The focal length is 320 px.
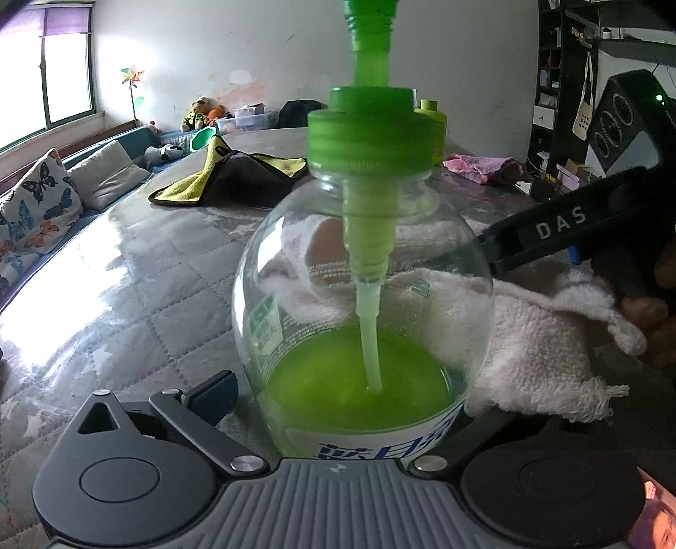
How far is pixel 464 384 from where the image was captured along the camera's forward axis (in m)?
0.085

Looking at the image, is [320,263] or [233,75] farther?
[233,75]

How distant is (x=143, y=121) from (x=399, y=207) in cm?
320.8

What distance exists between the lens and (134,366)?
0.160m

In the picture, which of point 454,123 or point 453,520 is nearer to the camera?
point 453,520

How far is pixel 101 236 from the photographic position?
0.313 m

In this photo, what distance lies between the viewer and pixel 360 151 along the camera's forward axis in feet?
0.214

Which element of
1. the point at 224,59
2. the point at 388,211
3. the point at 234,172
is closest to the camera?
the point at 388,211

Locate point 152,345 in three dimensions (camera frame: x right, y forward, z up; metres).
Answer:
(-0.121, 0.175, -0.030)

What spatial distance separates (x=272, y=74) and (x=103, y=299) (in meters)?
2.545

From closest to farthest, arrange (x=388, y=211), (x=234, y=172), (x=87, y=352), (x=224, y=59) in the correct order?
1. (x=388, y=211)
2. (x=87, y=352)
3. (x=234, y=172)
4. (x=224, y=59)

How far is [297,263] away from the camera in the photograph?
0.260 feet

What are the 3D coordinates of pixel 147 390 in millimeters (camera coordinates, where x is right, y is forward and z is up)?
(-109, 147, -52)

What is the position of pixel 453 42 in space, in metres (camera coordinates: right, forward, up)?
(0.891, 1.741, 2.010)

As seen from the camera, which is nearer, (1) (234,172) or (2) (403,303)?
(2) (403,303)

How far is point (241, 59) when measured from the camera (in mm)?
1896

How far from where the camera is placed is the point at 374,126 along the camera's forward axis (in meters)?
0.062

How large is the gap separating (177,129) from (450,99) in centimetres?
234.8

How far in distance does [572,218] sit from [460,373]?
2.82 inches

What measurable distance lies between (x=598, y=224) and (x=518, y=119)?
114.23 inches

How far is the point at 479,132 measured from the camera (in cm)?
220.4

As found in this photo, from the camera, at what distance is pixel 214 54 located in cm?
184.4

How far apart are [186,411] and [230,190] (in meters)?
0.344
